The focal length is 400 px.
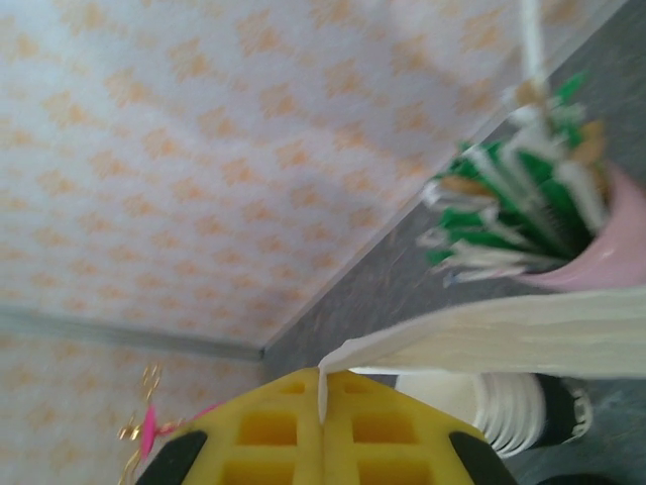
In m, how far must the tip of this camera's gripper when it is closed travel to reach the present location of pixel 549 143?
0.220

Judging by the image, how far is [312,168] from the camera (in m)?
0.646

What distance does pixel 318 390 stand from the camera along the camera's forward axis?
7.8 centimetres

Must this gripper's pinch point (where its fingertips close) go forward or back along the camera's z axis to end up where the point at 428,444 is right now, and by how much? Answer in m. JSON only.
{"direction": "back", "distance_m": 0.032}

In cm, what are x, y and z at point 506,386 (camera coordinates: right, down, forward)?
(13.6, 11.2, 29.8)

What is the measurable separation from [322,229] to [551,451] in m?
0.497

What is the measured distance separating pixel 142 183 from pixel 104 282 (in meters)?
0.304

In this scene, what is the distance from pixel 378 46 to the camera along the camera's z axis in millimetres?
506

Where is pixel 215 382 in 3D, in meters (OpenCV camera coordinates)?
(-0.289, 0.370, 1.016)

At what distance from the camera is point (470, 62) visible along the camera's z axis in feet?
1.746

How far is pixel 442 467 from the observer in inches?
2.20

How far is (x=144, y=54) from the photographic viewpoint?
48.1 centimetres

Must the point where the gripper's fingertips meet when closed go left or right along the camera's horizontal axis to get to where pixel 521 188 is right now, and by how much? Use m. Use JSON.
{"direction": "right", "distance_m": 0.143}

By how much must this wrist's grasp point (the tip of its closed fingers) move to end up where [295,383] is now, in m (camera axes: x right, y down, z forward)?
(-0.007, -0.005, -0.012)

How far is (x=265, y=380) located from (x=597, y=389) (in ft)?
2.639

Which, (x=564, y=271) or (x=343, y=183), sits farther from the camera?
(x=343, y=183)

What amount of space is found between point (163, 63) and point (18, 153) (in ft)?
0.885

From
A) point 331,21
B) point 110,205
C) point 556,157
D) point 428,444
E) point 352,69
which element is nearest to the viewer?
point 428,444

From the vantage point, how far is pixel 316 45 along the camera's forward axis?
0.496 m

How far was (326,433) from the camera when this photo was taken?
0.208 feet

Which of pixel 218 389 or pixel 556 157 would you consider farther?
pixel 218 389

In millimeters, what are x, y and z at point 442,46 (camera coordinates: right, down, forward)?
(151, -251, 513)

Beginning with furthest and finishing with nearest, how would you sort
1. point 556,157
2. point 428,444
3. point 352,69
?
point 352,69 → point 556,157 → point 428,444

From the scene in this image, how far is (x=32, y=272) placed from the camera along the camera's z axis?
76.6cm

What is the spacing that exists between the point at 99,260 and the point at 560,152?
0.790 m

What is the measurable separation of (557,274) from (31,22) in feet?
1.931

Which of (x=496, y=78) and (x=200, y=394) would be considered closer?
(x=496, y=78)
